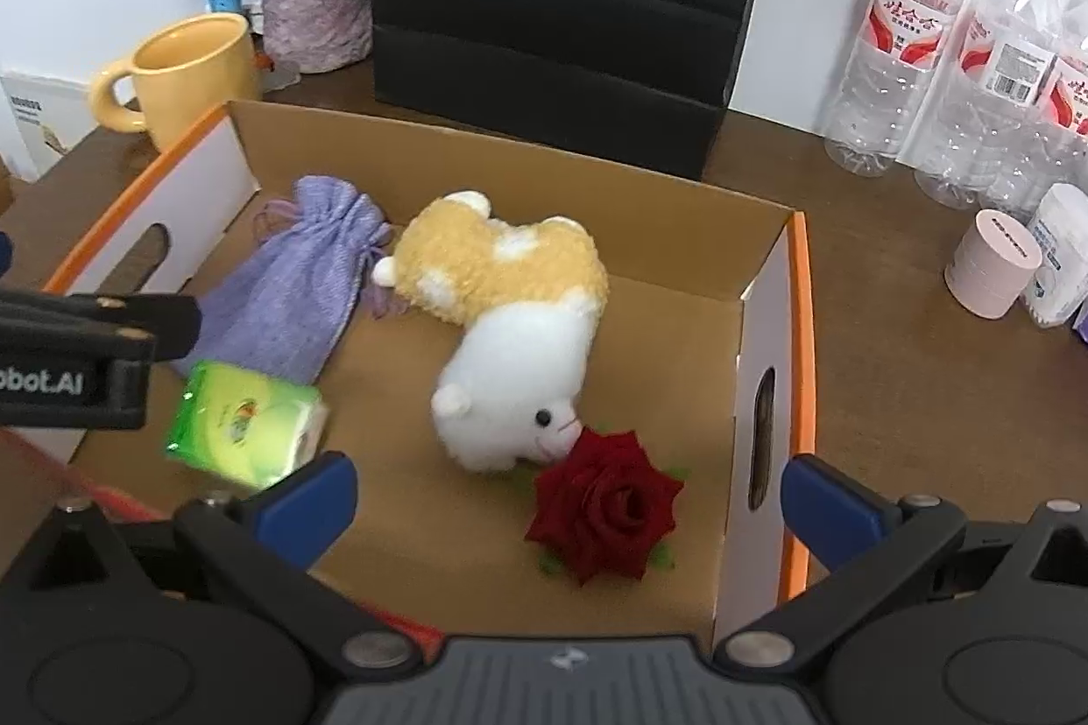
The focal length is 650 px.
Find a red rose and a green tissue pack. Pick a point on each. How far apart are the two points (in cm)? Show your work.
Red rose: at (606, 503), depth ≈ 23.6 cm
Green tissue pack: at (243, 411), depth ≈ 25.3 cm
Gap in the image plane ≈ 15.6 cm
Depth gap = 25.3 - 23.6 = 1.7 cm
Total distance = sqrt(gap in the image plane^2 + depth gap^2) = sqrt(15.6^2 + 1.7^2) = 15.7 cm
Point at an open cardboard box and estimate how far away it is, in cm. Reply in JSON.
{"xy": [778, 303], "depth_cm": 29.3}
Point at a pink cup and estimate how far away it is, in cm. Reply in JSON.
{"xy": [992, 263], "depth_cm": 34.8}
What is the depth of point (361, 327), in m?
0.319
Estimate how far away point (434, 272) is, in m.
0.294
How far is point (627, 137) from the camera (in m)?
0.419
